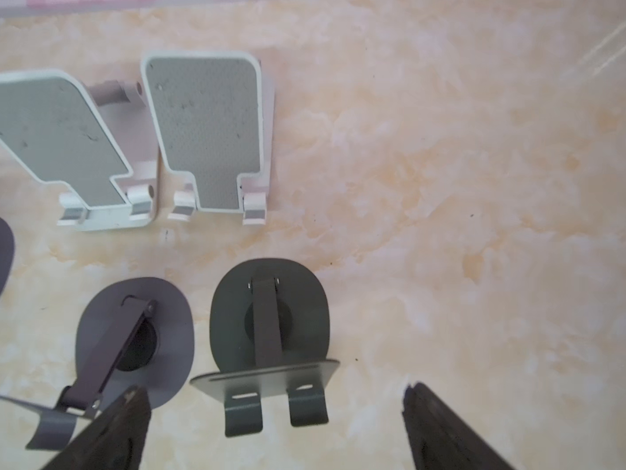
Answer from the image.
Q: So how far away from us is the dark stand seen at 268,316 in this picture?
A: roughly 178 millimetres
Q: between pixel 114,452 and pixel 267,8 which is further from camera
A: pixel 267,8
Q: how far is pixel 130,184 from the dark stand seen at 268,316 in real life
A: roughly 143 millimetres
Q: Quick check: how far is pixel 290,102 from pixel 267,8?
A: roughly 100 millimetres
